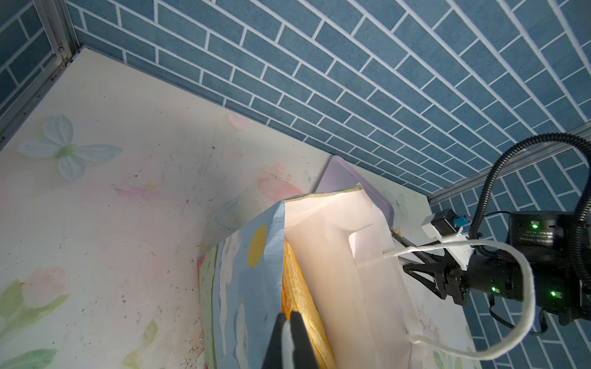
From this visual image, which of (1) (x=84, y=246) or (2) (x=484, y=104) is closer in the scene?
(1) (x=84, y=246)

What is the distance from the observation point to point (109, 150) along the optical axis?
1.208 feet

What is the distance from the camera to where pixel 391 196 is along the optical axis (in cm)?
74.2

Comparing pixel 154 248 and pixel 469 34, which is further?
pixel 469 34

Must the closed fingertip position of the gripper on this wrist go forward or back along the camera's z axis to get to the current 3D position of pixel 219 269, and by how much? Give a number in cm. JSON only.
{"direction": "forward", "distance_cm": 14.7}

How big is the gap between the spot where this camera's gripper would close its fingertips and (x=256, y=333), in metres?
0.04

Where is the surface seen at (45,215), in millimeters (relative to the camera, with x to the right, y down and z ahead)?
(-345, 17, 295)

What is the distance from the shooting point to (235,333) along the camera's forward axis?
16.7 centimetres

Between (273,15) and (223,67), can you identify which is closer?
(273,15)

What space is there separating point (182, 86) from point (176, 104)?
5.2 centimetres

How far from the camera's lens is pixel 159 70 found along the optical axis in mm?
461

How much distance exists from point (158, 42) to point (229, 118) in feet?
0.61

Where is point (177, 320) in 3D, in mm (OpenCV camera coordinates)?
(-169, 169, 317)

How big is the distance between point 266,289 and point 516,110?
0.79 metres

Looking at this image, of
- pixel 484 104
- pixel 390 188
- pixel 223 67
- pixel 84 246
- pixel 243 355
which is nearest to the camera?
pixel 243 355

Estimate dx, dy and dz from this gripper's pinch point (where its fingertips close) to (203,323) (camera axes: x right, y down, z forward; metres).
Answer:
(-0.123, 0.115, 0.210)

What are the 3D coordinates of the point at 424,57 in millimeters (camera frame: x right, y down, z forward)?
(286, -281, 434)

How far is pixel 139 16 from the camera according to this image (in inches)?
15.07

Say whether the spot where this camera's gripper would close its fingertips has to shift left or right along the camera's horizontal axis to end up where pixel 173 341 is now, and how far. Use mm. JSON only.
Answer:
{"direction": "left", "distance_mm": 168}

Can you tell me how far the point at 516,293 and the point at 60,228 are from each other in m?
0.66

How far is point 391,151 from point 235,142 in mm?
498

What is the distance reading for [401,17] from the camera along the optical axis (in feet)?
1.24

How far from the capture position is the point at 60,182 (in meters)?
0.32

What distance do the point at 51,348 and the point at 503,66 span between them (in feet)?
2.93

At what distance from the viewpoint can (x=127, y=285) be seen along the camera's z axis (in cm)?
30.6

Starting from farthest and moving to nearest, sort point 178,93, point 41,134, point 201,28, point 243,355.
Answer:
1. point 178,93
2. point 201,28
3. point 41,134
4. point 243,355

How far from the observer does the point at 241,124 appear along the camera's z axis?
0.54m
